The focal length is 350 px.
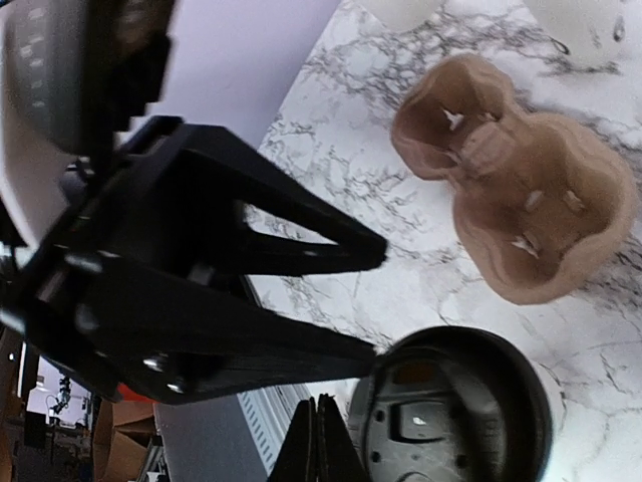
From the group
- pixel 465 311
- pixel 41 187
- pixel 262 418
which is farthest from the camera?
pixel 262 418

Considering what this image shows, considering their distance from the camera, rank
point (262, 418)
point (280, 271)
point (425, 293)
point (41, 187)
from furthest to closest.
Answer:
point (262, 418) → point (425, 293) → point (280, 271) → point (41, 187)

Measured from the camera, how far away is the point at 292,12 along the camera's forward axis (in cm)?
58.3

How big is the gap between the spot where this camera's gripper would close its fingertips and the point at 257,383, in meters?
0.02

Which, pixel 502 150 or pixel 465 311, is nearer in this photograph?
pixel 502 150

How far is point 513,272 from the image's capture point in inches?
6.93

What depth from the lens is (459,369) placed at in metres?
0.10

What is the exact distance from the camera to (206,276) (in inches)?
5.75

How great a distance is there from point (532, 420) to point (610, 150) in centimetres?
14.7

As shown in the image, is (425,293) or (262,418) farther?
(262,418)

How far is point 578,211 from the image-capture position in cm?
17.4

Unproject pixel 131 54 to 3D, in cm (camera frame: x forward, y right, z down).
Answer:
(6.0, -3.9, -3.9)

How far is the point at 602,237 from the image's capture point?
0.429ft

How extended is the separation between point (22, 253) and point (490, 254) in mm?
226

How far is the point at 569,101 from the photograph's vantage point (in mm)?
195

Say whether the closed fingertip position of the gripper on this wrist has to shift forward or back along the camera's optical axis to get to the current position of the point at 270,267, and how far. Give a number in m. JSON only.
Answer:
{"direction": "forward", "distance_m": 0.050}

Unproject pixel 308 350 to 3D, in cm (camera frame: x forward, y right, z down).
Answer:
(8.8, -0.1, 2.9)

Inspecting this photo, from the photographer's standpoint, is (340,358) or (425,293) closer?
(340,358)

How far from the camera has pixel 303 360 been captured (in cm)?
9.1

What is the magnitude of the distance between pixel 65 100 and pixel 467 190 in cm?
21.9

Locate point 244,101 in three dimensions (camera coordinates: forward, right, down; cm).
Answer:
(63.3, -13.4, -26.5)

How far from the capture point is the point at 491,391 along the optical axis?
0.09m

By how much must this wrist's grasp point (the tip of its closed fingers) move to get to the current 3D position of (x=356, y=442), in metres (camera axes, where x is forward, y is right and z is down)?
(0.030, 0.017, 0.031)

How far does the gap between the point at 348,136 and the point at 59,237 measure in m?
0.38

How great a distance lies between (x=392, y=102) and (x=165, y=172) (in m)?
0.32

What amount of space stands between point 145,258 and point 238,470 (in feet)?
1.39

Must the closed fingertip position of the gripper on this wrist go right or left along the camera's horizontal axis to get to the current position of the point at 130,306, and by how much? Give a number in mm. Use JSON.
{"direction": "left", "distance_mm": 44}
